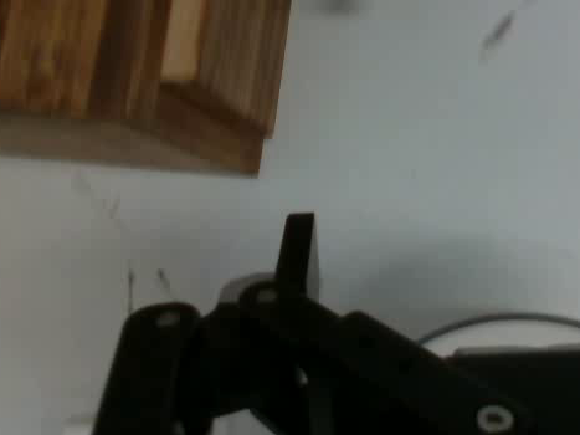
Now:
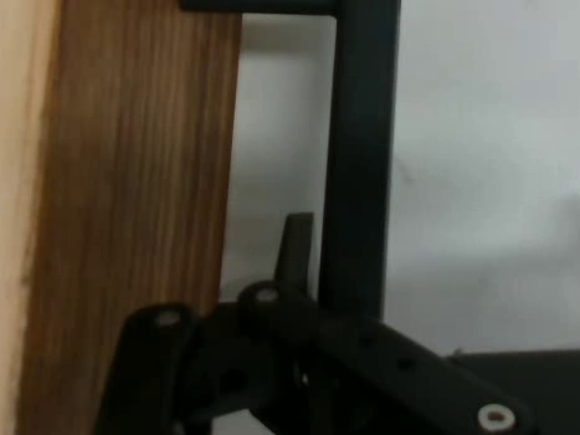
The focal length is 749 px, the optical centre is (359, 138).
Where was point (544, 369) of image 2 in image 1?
on the gripper
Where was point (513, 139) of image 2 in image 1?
out of view
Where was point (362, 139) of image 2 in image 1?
out of view
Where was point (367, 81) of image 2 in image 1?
out of view
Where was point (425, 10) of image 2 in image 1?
out of view
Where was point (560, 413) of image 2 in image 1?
on the gripper
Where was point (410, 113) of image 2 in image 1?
out of view
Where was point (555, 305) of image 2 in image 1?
out of view
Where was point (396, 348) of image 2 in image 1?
on the gripper
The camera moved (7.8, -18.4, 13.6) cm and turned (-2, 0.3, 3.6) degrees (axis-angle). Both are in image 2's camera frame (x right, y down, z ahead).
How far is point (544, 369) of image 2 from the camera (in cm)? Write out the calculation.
Same point in image 1: it moves with the camera, so can't triangulate
Depth by eye ~ 11.4 cm
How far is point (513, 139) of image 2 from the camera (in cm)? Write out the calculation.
Same point in image 1: out of view, so can't triangulate
Depth by eye ~ 22.8 cm
